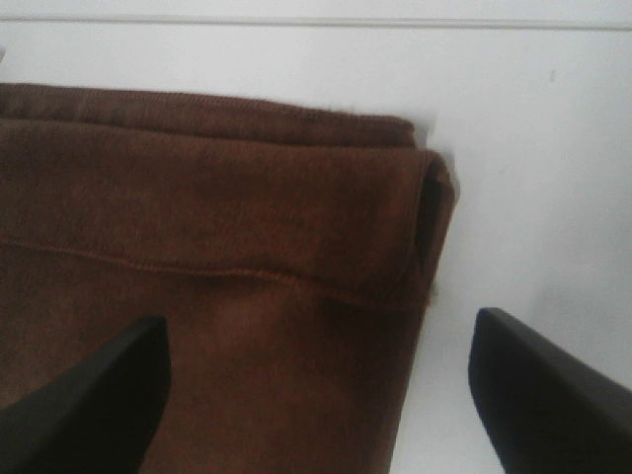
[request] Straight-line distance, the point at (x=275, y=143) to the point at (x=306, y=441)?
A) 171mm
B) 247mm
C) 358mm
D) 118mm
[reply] D
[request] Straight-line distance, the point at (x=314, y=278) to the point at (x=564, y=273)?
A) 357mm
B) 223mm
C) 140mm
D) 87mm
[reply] D
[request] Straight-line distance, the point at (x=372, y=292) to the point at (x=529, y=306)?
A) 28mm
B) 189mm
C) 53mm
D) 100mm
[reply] C
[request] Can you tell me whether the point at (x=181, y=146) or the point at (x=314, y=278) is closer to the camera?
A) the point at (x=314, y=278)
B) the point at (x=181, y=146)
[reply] A
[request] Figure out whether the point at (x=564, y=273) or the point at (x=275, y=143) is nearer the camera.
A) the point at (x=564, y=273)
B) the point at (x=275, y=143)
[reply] A
